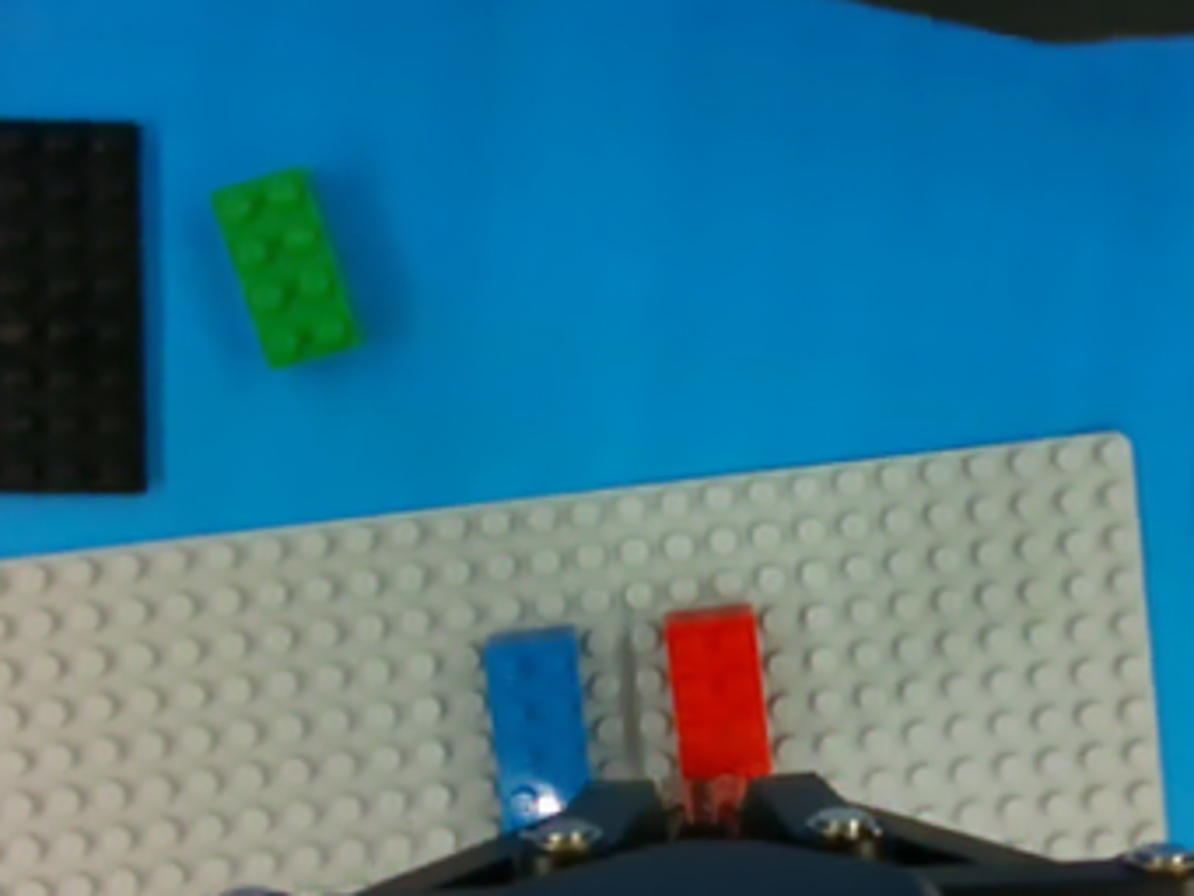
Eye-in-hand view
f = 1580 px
[request] If the two objects switched spots, which would shift left in the camera's view, the blue block at pixel [533, 659] or the green block at pixel [267, 208]?
A. the green block B. the blue block
[reply] B. the blue block
[request] Counting sideways only, which of the blue block at pixel [533, 659] or the green block at pixel [267, 208] sits farther from the left side of the frame?
A. the blue block B. the green block
[reply] A. the blue block
